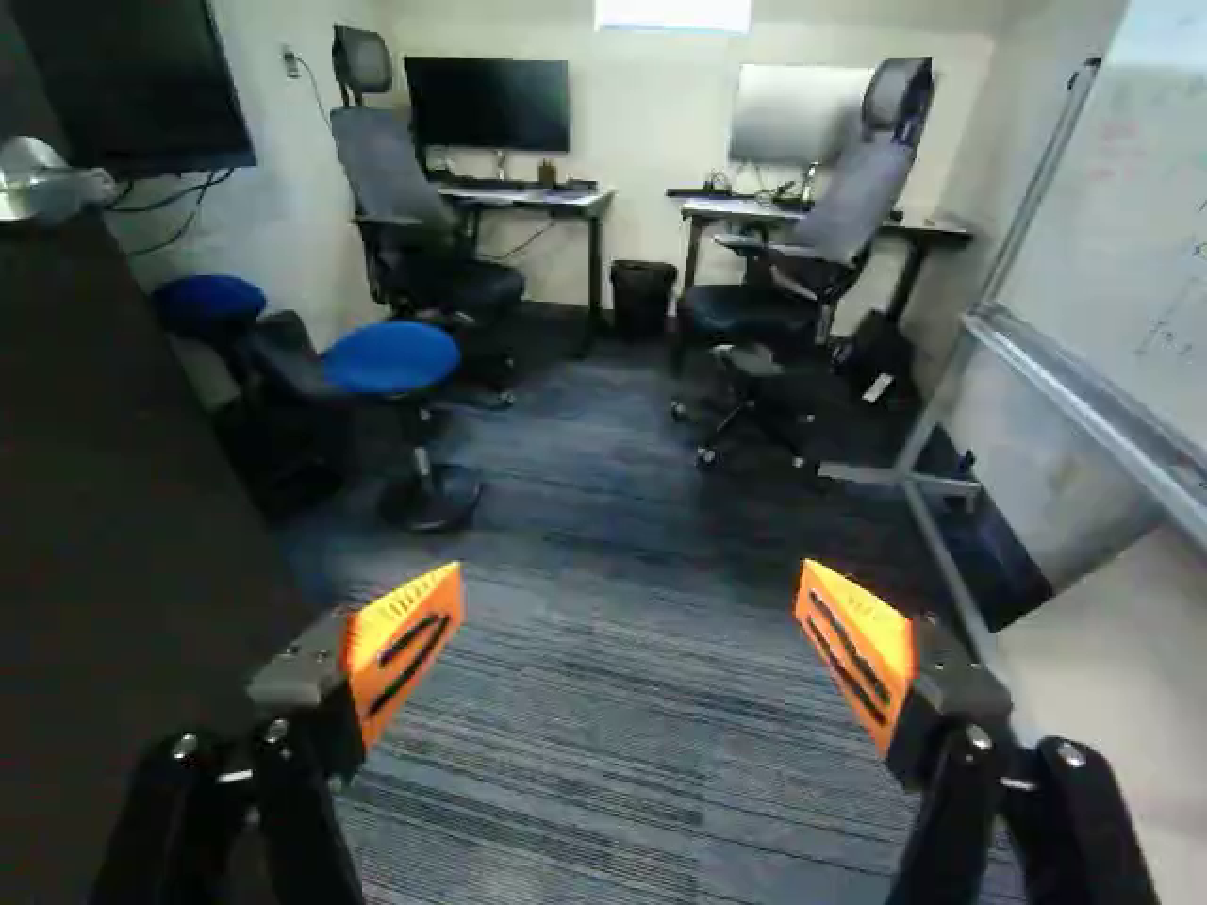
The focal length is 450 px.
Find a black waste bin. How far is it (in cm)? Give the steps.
Location: (644, 283)
Endpoints: (644, 263), (644, 338)
Apparent size = 338 - 263 = 75 px
Real size ~ 41.8 cm
Distance from the camera = focal length * real size / apparent size = 450 * 41.8 / 75 = 250.8 cm
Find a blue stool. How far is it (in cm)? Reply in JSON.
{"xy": [391, 362], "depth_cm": 111.3}
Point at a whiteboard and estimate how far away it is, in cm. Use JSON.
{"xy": [1107, 274], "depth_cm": 85.2}
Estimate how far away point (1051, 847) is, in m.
0.09
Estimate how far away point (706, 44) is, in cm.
204.6
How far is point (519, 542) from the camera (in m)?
1.40
